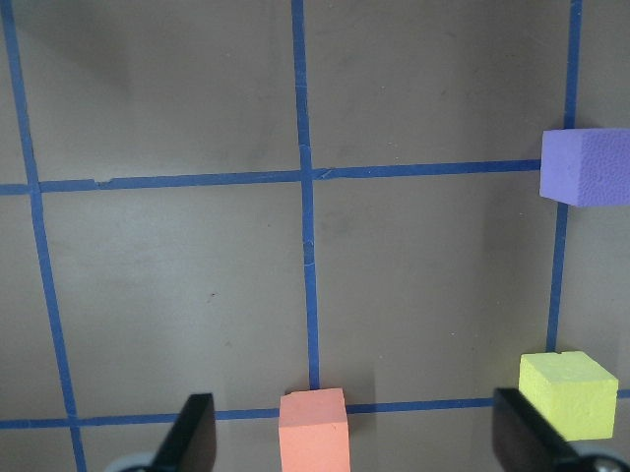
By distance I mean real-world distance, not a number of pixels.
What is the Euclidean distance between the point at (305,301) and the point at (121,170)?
0.202 m.

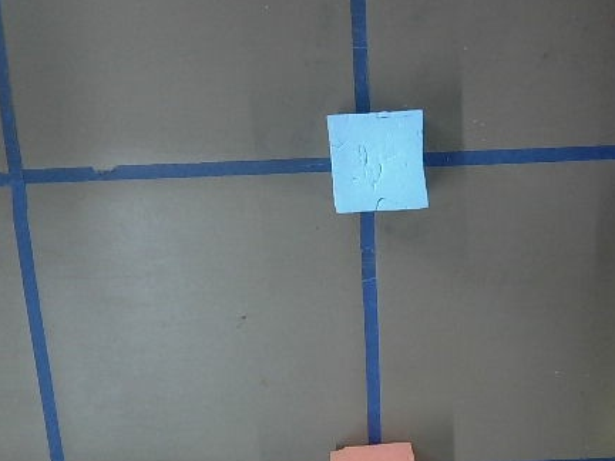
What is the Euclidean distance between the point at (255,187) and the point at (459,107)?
0.149 m.

